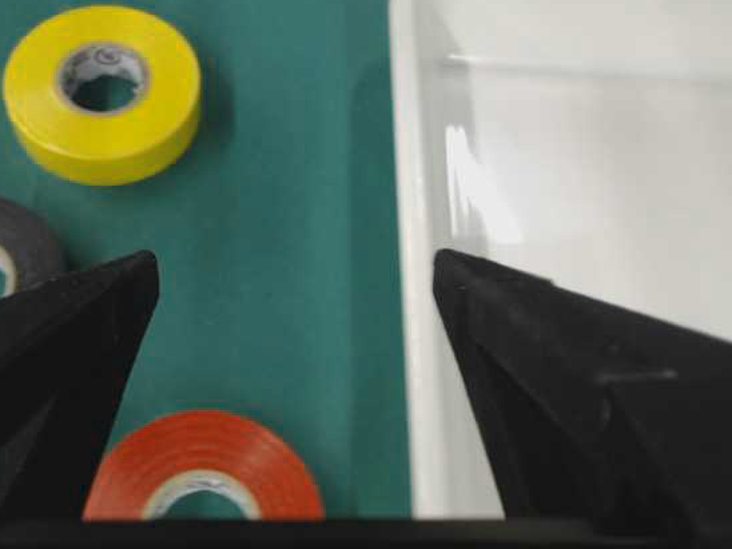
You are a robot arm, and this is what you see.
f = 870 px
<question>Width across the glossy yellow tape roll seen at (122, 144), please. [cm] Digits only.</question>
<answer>7.2</answer>
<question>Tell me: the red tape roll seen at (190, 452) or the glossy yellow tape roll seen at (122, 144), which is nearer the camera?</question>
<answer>red tape roll</answer>
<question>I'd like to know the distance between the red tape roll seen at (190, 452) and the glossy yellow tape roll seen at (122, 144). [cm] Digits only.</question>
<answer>11.5</answer>
